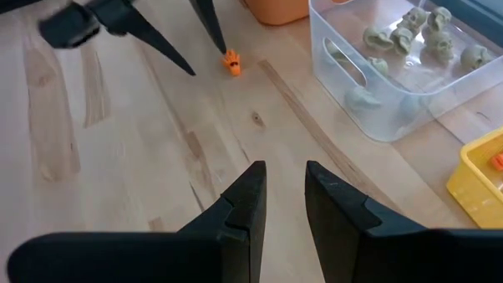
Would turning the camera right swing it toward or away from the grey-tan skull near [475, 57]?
toward
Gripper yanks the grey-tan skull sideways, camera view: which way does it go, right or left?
left
